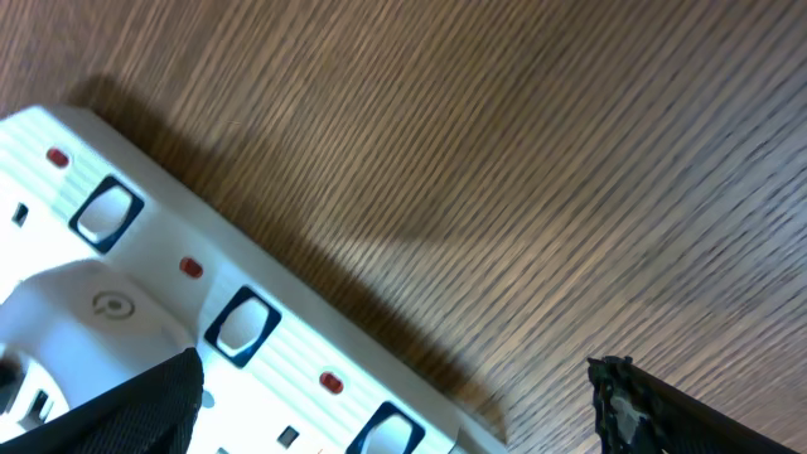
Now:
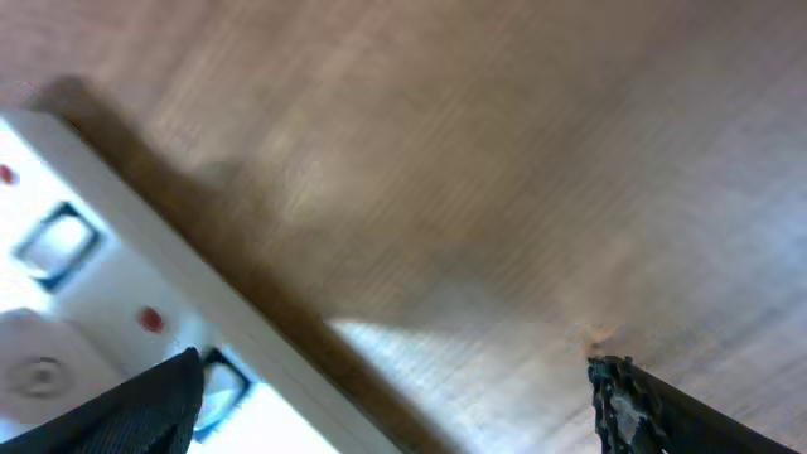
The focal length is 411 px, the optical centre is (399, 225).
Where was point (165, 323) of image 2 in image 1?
[204, 270]
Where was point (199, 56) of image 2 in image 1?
[209, 45]
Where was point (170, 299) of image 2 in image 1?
[206, 250]
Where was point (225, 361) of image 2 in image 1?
[253, 295]
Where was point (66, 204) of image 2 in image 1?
[110, 177]
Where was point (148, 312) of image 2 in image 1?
[188, 261]
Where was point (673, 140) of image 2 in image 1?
[604, 72]
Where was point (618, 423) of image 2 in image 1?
on the gripper
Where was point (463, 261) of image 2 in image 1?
[445, 195]
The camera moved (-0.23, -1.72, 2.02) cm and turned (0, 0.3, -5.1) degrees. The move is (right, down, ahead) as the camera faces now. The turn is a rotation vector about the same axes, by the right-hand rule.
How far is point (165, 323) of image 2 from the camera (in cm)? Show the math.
Match in image 1: (204, 270)
Lens distortion: small
Without the rotation = (204, 270) rotated by (0, -0.3, 5.1) degrees = (198, 252)
Parallax in y = 252 − 323 = -71 px
Pixels from centre = 252 − 225 = 27 px
Depth = (focal length × move down − pixels from centre × move ahead) ÷ parallax = (411 × (-1.72) − 27 × 2.02) ÷ (-71) = (-706.92 − 54.54) ÷ (-71) = -761.46 ÷ (-71) = 10.7 cm
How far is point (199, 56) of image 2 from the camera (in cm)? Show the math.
Match in image 1: (209, 45)
Lens distortion: small
Without the rotation = (209, 45) rotated by (0, -0.3, 5.1) degrees = (223, 28)
Parallax in y = 28 − 56 = -28 px
Pixels from centre = 28 − 225 = -197 px
Depth = (focal length × move down − pixels from centre × move ahead) ÷ parallax = (411 × (-1.72) − (-197) × 2.02) ÷ (-28) = (-706.92 − (-397.94)) ÷ (-28) = -308.98 ÷ (-28) = 11.0 cm
